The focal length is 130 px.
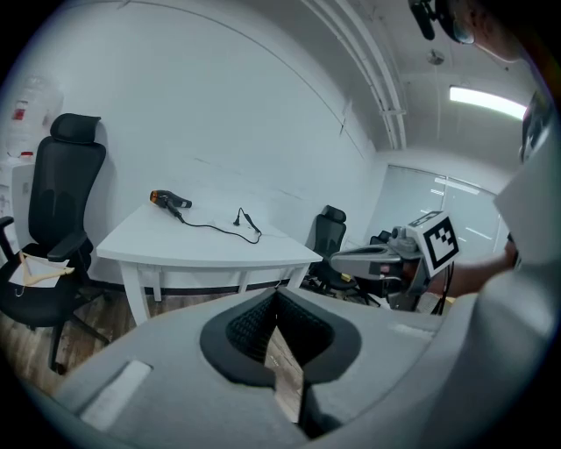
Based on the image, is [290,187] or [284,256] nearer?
[284,256]

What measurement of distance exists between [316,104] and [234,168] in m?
1.114

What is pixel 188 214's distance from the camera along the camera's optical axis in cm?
62.9

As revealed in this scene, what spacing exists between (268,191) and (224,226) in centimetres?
58.4

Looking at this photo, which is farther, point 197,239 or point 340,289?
point 340,289

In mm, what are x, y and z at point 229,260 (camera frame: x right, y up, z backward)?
(-153, -117, -384)

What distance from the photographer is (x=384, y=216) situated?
2.033 m

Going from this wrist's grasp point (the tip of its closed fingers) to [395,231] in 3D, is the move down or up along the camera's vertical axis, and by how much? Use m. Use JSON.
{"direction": "up", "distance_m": 0.038}

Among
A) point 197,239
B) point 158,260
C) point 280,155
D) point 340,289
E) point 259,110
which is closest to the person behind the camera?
point 158,260

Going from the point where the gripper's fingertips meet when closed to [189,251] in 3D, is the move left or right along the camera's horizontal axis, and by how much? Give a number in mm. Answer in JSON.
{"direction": "left", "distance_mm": 272}

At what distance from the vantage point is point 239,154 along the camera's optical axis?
0.850 metres

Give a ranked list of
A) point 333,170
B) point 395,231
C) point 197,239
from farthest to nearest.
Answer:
point 333,170, point 197,239, point 395,231

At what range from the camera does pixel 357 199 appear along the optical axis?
2.171 meters

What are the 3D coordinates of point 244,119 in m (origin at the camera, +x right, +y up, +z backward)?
(-0.246, 0.725, -0.773)

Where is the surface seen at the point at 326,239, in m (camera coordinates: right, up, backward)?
(0.595, -0.213, -1.605)

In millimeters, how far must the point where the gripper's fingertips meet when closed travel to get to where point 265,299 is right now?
30

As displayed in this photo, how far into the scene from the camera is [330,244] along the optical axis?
164.5 cm

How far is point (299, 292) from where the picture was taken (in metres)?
0.094

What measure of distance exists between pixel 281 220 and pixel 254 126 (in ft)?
2.735

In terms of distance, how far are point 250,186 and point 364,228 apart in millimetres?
2245

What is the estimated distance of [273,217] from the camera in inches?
47.36

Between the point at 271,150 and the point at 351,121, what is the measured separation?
1.490m

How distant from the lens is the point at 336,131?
1347mm

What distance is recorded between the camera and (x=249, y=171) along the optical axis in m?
0.933

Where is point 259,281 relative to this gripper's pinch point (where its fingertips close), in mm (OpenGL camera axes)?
(-216, -573, -1238)

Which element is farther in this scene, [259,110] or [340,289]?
[340,289]

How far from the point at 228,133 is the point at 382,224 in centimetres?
262.5
